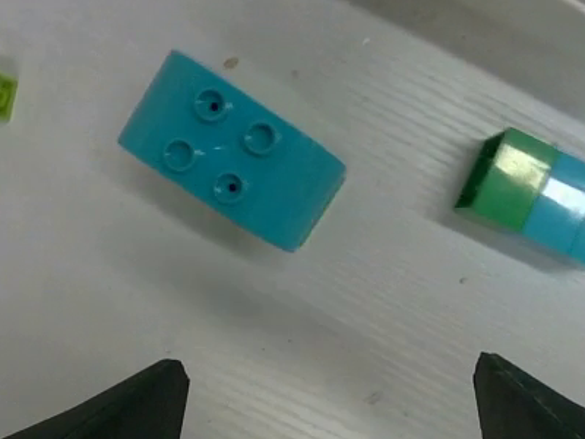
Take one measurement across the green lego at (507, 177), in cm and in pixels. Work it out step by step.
True size ~ 3.2 cm
Endpoints: (487, 221), (527, 135)
Size in the image = sqrt((527 - 487)**2 + (221 - 135)**2) = 95 px
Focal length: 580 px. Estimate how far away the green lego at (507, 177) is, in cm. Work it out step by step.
Distance from the camera = focal length * true size / size in the image = 580 * 3.2 / 95 = 19.5 cm
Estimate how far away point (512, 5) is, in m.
0.20
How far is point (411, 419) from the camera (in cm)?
24.2
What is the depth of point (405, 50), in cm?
22.2
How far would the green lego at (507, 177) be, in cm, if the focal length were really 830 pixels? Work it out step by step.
Distance from the camera = focal length * true size / size in the image = 830 * 3.2 / 95 = 28.0 cm
